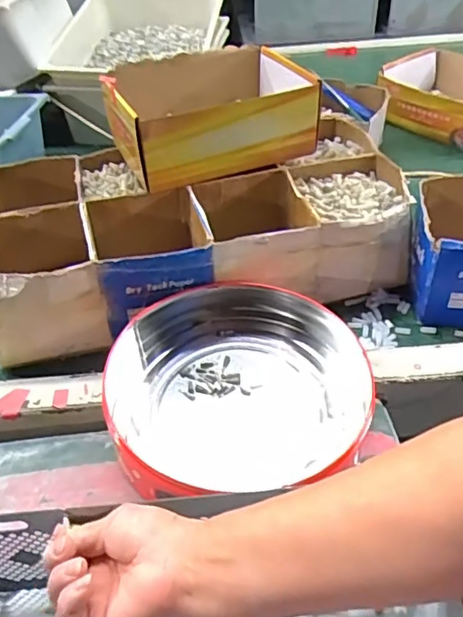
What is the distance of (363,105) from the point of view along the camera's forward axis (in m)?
0.944

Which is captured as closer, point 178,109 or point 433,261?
point 433,261

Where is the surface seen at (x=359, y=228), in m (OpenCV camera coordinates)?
(0.139, -0.086, 0.611)

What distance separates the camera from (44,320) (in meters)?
0.588

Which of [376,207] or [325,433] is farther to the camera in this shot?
[376,207]

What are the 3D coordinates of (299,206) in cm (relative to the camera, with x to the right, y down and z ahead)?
(7.9, -11.8, 65.2)

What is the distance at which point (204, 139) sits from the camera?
0.655 metres

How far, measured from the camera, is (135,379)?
592mm

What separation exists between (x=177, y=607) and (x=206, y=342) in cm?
34.3

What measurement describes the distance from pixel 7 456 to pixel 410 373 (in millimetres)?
411

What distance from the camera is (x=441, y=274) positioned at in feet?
1.993

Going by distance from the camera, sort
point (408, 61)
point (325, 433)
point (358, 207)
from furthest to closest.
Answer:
point (408, 61) > point (358, 207) > point (325, 433)

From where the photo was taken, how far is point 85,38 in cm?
122.7

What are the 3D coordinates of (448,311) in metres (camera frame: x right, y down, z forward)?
(0.244, 0.004, 0.639)

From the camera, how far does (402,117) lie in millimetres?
1018

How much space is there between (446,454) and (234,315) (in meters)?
0.388

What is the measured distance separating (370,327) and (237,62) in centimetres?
40.2

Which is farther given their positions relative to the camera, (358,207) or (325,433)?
(358,207)

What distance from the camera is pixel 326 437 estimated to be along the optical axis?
0.543 metres

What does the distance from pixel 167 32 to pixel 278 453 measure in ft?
3.158

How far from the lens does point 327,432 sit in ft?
1.789

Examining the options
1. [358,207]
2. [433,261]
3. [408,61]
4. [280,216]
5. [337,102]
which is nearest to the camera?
[433,261]

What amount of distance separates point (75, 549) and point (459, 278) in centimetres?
46.4
